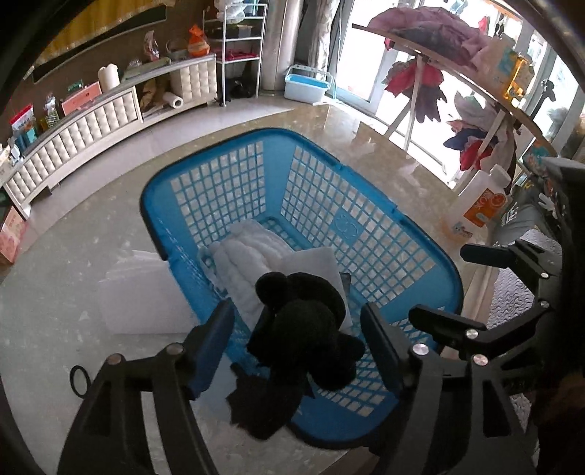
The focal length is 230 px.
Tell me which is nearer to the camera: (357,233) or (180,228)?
(180,228)

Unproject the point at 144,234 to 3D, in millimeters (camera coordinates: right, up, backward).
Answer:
(-224, 16, -278)

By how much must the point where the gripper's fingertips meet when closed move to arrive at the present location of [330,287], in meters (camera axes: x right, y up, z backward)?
(0.029, 0.000, -0.050)

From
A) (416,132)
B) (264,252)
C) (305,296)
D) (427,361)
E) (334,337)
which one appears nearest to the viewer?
(427,361)

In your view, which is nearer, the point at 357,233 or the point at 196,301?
the point at 196,301

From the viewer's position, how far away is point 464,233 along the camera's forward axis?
32.1 centimetres

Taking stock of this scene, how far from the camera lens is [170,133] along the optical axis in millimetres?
1114

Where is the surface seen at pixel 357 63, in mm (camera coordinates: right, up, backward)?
(517, 1518, -1364)

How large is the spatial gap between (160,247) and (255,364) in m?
0.099

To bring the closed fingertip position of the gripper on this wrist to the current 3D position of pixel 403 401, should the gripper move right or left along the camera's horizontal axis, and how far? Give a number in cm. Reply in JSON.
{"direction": "right", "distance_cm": 3.7}

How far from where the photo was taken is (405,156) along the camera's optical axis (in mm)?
482

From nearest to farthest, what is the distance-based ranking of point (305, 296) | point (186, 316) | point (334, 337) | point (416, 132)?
1. point (334, 337)
2. point (305, 296)
3. point (186, 316)
4. point (416, 132)

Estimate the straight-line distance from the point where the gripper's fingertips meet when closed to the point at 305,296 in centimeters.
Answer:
3.8

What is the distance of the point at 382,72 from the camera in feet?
4.137

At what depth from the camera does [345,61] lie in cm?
141.5

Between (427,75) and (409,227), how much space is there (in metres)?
0.734

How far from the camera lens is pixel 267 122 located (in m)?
0.467

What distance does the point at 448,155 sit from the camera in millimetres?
1313

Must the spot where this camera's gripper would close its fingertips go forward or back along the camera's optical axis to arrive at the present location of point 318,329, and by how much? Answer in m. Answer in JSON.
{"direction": "back", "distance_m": 0.026}

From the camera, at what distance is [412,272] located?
7.54 inches

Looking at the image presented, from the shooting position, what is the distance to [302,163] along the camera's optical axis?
0.231 m

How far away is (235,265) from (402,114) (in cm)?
86.0

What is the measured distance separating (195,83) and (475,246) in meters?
1.680

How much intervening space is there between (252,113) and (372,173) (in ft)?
4.117

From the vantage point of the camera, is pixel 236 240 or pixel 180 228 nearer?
pixel 180 228

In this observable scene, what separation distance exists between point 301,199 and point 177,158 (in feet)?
0.933

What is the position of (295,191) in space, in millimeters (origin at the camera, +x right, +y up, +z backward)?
(0, 64, -265)
